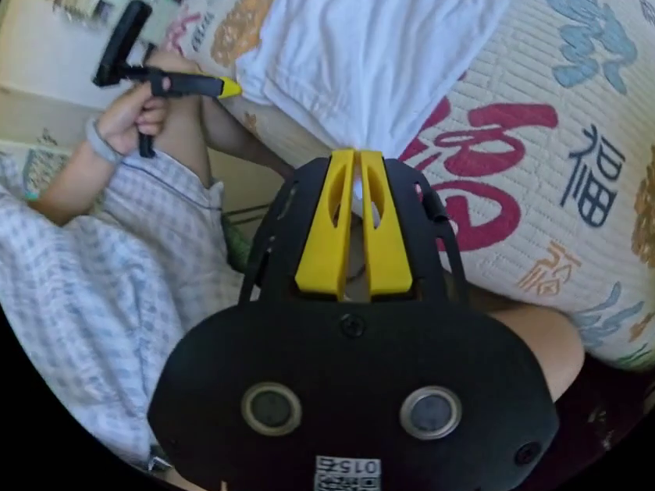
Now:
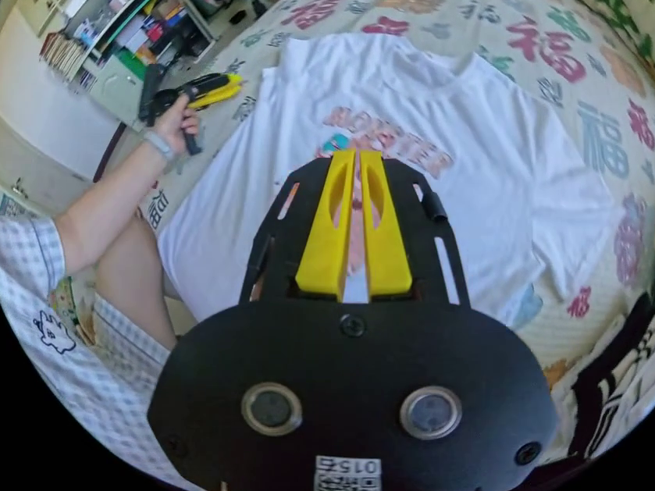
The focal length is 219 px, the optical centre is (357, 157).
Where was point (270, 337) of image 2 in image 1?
on the gripper
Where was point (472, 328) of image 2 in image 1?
on the gripper
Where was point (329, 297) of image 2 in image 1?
on the gripper
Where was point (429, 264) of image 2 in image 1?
on the gripper
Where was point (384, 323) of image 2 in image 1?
on the gripper
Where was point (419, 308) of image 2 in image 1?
on the gripper
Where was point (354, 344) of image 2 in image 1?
on the gripper
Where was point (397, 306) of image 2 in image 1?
on the gripper
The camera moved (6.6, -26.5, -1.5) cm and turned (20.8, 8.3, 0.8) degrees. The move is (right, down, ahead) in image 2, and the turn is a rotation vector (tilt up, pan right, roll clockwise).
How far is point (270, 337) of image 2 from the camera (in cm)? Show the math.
Same point in image 1: it moves with the camera, so can't triangulate
Depth by eye ≈ 4.0 cm
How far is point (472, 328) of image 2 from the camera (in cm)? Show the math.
Same point in image 1: it moves with the camera, so can't triangulate
Depth by eye ≈ 4.1 cm
